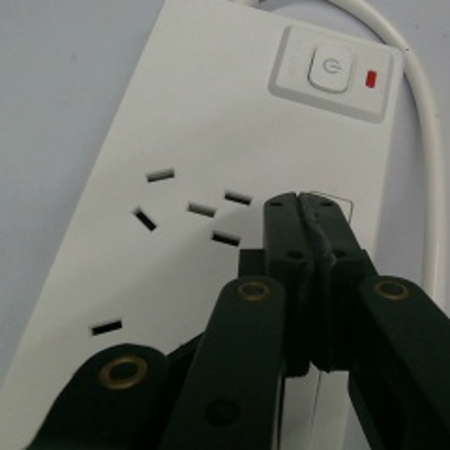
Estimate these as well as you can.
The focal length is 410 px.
[request] To get the power strip @ x=248, y=188 sliding toward the push switch @ x=330, y=72, which side of it do I hit, left or right, camera view?
[reply] Left.
[request] To widen the gap between the push switch @ x=330, y=72 and the power strip @ x=248, y=188 by moving only the push switch @ x=330, y=72, should it be shoved left or right in the image?
[reply] Right.
[request] Which is nearer to bumping into the top border of the picture: the red lamp @ x=372, y=79 or the power strip @ x=248, y=188?
[reply] The red lamp.
